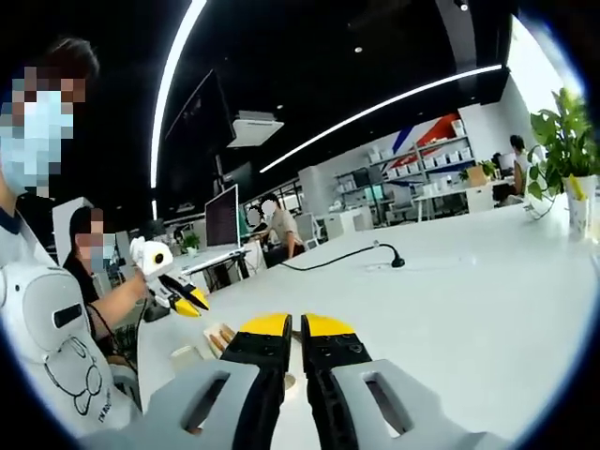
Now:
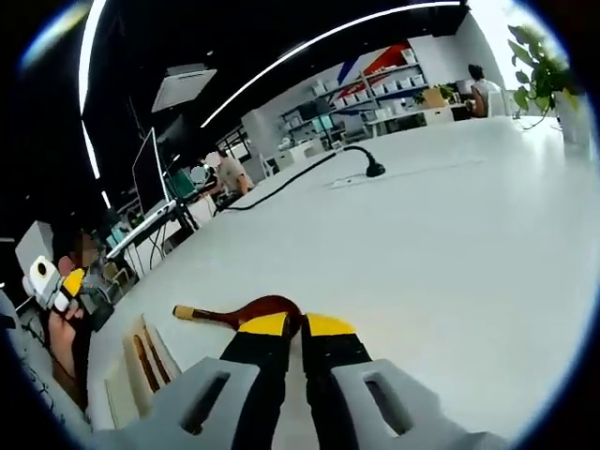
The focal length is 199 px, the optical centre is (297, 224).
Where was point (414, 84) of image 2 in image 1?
[462, 158]
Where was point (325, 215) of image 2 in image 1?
[356, 290]
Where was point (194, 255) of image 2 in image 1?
[256, 295]
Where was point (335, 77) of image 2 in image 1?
[390, 146]
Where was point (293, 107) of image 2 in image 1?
[348, 171]
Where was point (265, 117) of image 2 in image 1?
[321, 175]
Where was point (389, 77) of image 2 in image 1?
[440, 150]
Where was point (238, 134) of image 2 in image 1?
[293, 186]
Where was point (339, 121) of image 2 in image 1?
[390, 191]
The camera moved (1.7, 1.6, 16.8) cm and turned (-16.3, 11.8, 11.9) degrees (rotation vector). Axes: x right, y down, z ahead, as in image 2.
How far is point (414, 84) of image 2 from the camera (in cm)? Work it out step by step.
Same point in image 1: (462, 158)
Lens distortion: too large to triangulate
Estimated depth ≈ 288.0 cm
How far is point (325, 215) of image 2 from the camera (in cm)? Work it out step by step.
Same point in image 1: (356, 290)
Lens distortion: small
With the camera's turn undone = (356, 290) rotated by (16.3, -11.8, -11.9) degrees = (317, 222)
Disparity in x = 317 - 325 = -8 px, too small to triangulate
Estimated depth ≈ 27.9 cm
